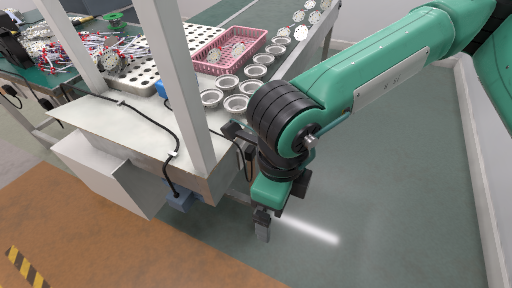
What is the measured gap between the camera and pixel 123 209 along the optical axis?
4.290 ft

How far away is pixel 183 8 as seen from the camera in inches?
118.86

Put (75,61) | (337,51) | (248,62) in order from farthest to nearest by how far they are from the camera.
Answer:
(337,51), (248,62), (75,61)

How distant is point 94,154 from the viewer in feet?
2.347

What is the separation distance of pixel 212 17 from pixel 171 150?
94.5 centimetres

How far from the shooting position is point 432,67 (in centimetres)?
220.6

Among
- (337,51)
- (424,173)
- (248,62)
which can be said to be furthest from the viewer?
(337,51)

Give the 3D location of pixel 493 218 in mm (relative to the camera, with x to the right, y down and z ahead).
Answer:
(1109, 348, 1100)

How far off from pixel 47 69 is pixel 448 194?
1973 mm

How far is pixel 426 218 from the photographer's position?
1210 millimetres

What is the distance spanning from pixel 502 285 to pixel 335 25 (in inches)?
89.91

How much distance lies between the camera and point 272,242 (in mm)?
1155

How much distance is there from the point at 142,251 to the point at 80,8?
290.5cm

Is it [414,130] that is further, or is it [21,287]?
[414,130]

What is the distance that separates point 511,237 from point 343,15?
6.916ft

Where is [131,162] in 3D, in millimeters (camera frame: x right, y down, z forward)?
(-356, 53, 673)

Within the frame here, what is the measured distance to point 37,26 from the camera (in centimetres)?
116.4

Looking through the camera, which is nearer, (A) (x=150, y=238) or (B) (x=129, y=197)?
(B) (x=129, y=197)

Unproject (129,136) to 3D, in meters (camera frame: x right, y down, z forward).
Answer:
(-0.341, -0.020, 0.634)

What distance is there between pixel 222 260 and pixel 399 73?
1.089 m

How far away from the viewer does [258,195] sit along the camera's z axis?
0.314 m

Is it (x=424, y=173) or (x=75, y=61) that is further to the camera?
(x=424, y=173)

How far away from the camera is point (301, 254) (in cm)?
111.2
